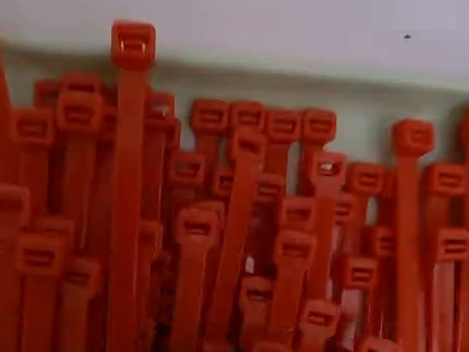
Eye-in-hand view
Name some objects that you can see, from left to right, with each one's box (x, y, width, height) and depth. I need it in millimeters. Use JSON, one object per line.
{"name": "red cable tie", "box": [205, 128, 59, 212], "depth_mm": 105}
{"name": "red cable tie", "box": [264, 108, 38, 70], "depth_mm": 108}
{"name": "red cable tie", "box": [303, 151, 43, 147], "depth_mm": 105}
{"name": "red cable tie", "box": [342, 162, 42, 92], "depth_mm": 110}

